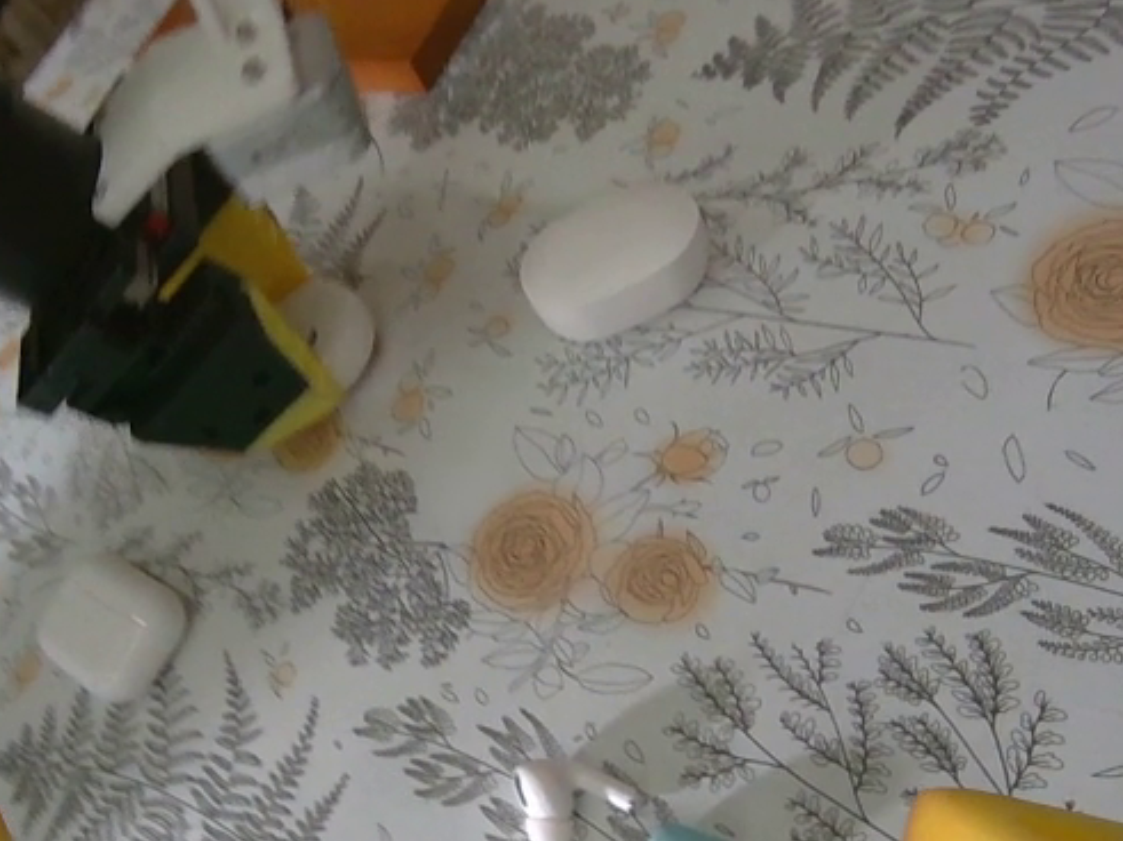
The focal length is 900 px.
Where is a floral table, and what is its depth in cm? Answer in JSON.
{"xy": [991, 481], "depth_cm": 22.5}
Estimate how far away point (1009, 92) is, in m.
0.270
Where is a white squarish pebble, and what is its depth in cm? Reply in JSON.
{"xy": [110, 622], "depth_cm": 31.4}
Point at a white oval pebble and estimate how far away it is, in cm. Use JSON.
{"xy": [618, 263], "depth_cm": 27.5}
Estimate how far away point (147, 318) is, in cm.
25.8
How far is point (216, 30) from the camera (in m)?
0.238
